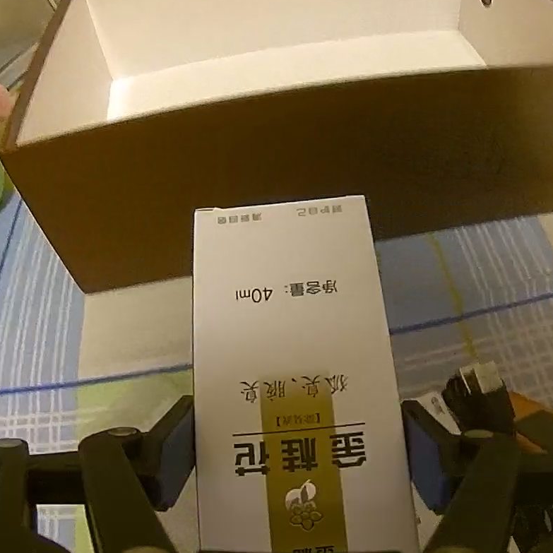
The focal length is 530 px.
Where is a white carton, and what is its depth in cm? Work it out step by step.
Pixel: (300, 436)
Opposite edges: (194, 398), (394, 380)
Size in pixels = √((394 − 194)² + (398 − 380)²) = 201 px
Actual size ≈ 5.3 cm
Distance from the camera = focal length × actual size / size in pixels = 530 × 5.3 / 201 = 14.0 cm
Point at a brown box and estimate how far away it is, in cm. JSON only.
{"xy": [516, 92], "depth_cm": 23.0}
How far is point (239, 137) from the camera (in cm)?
22.8
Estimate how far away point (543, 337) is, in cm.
27.0
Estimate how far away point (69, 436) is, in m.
0.252
